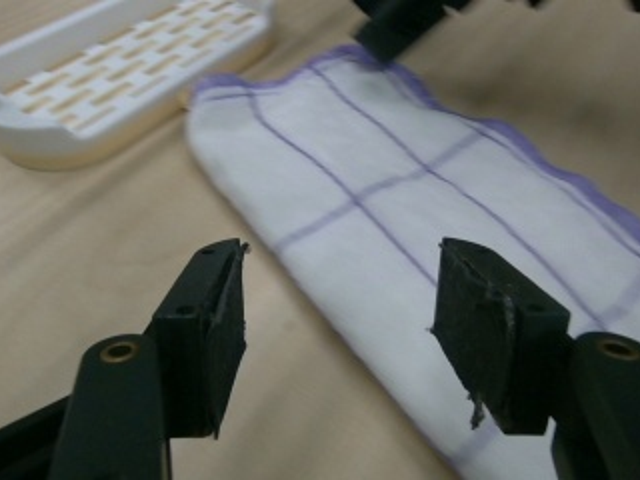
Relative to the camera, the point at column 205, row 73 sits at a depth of 221 mm.
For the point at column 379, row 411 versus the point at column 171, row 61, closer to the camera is the point at column 379, row 411.
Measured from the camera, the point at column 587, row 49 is 291 mm away.
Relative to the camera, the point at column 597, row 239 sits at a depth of 198 mm.
